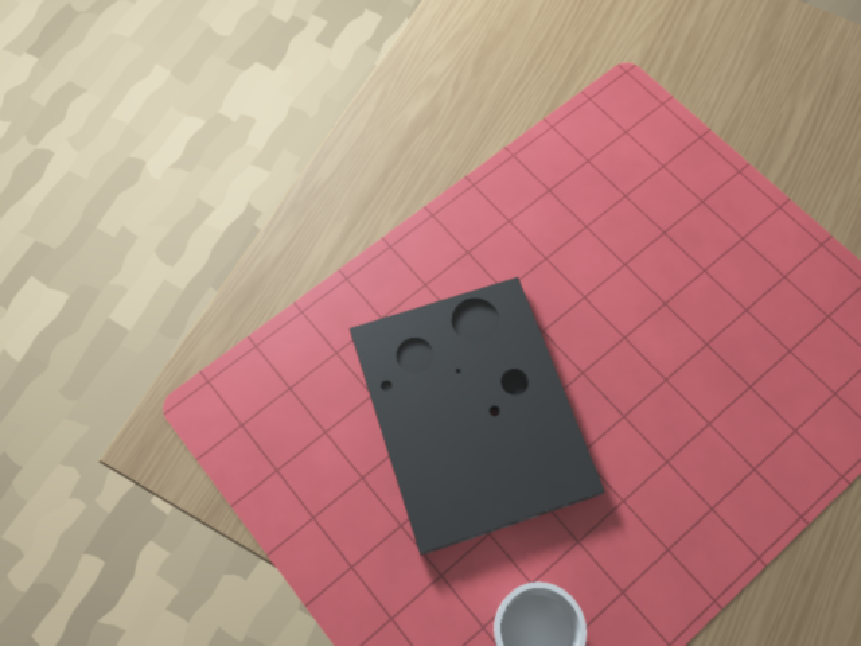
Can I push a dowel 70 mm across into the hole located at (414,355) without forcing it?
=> No
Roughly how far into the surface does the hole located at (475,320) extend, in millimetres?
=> 5
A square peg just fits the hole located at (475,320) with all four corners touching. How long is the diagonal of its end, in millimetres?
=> 42
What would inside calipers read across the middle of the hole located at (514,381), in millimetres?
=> 24
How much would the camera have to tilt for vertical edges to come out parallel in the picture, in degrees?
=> 68
